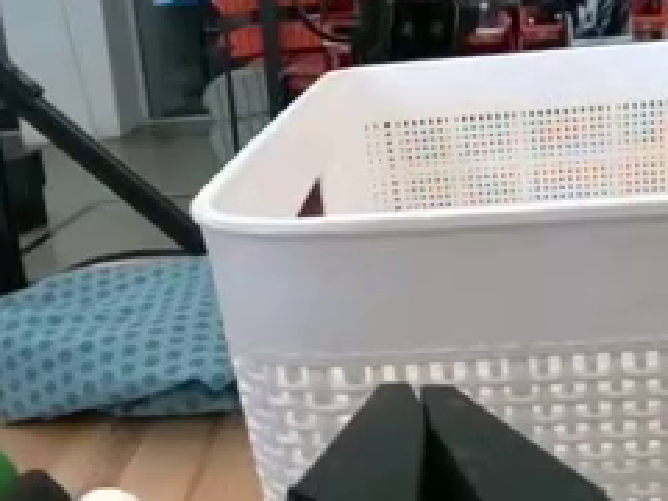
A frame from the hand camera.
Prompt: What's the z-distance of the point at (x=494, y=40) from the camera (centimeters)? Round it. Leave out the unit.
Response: 229

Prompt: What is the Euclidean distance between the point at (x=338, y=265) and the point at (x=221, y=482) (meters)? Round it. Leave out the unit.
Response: 0.36

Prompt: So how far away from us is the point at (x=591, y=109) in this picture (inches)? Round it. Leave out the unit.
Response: 16

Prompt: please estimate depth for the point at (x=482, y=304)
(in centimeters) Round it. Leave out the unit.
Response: 17

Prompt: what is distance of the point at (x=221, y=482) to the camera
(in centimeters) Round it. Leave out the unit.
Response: 50

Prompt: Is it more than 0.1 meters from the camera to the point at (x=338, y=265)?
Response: yes

